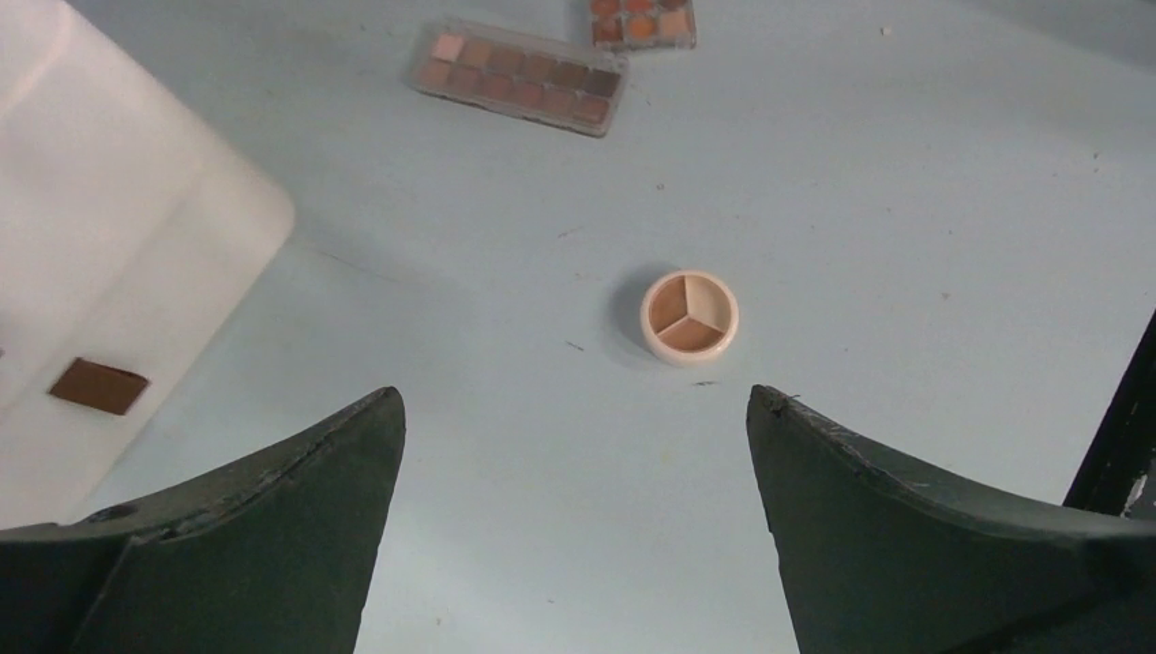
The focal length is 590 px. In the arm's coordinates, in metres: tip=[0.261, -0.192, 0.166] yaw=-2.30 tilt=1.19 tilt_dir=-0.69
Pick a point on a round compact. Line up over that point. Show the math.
Round compact: pixel (687, 303)
Going straight down, the gripper lands at: (611, 455)
Error right in the image ~ 0.041 m
Error up in the image ~ 0.074 m
Image right, in the arm's axes = (cos(yaw), sin(yaw)) = (cos(-2.30), sin(-2.30)) = (-0.666, -0.746)
Image up, in the arm's axes = (-sin(yaw), cos(yaw)) = (0.746, -0.666)
Move = error right * image right + error up * image up = 0.041 * (-0.666, -0.746) + 0.074 * (0.746, -0.666) = (0.028, -0.080) m
Goal = tip + move = (0.261, -0.192) + (0.028, -0.080) = (0.289, -0.272) m
Distance to move = sqrt(0.028**2 + (-0.080)**2) = 0.085 m
Already lined up (within 0.02 m)? 0.085 >= 0.02, so no
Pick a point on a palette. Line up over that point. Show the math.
Palette: pixel (543, 81)
Going straight down, the gripper lands at: (611, 455)
Error right in the image ~ -0.038 m
Error up in the image ~ 0.225 m
Image right, in the arm's axes = (cos(yaw), sin(yaw)) = (cos(-2.30), sin(-2.30)) = (-0.666, -0.746)
Image up, in the arm's axes = (-sin(yaw), cos(yaw)) = (0.746, -0.666)
Move = error right * image right + error up * image up = -0.038 * (-0.666, -0.746) + 0.225 * (0.746, -0.666) = (0.193, -0.122) m
Goal = tip + move = (0.261, -0.192) + (0.193, -0.122) = (0.454, -0.314) m
Distance to move = sqrt(0.193**2 + (-0.122)**2) = 0.228 m
Already lined up (within 0.02 m)? 0.228 >= 0.02, so no
